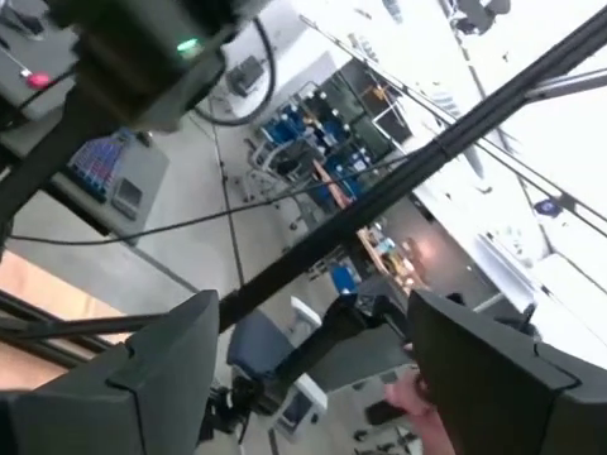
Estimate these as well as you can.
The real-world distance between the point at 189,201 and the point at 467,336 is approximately 398.8 cm.
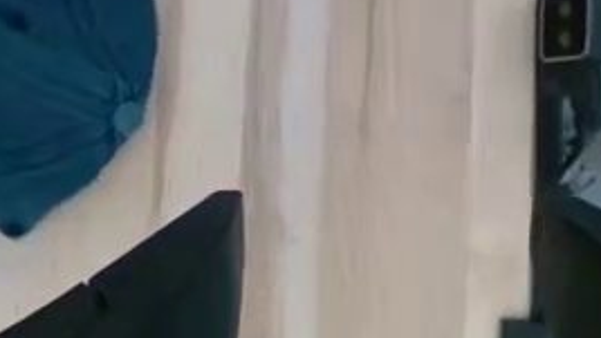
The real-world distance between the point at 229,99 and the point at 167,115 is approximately 3.6 cm.
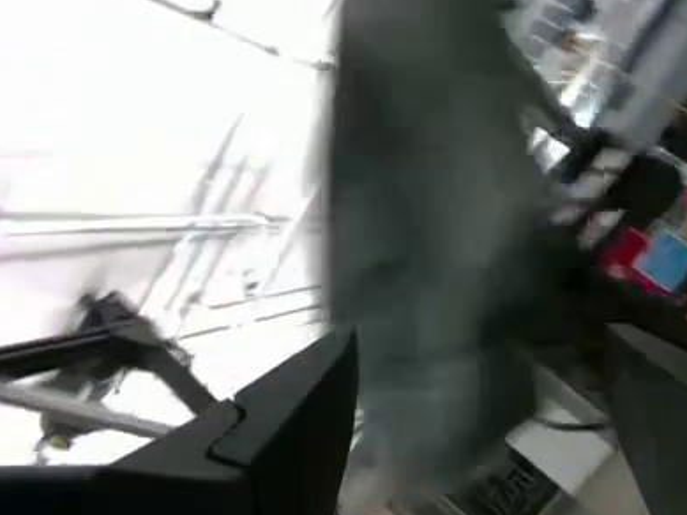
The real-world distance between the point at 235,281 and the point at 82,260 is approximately 106.3 cm.
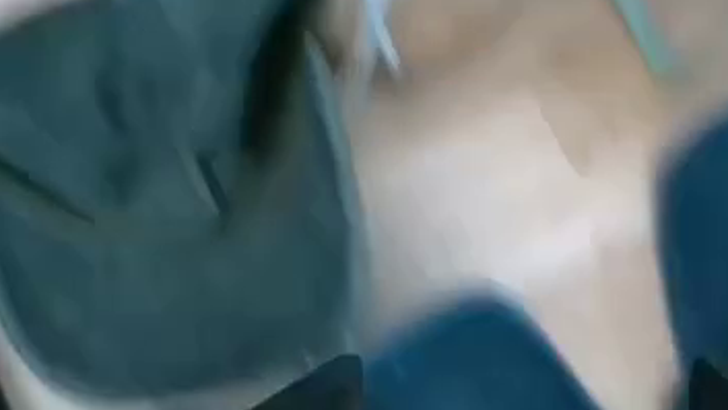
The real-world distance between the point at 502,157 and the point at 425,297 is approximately 8.9 cm.
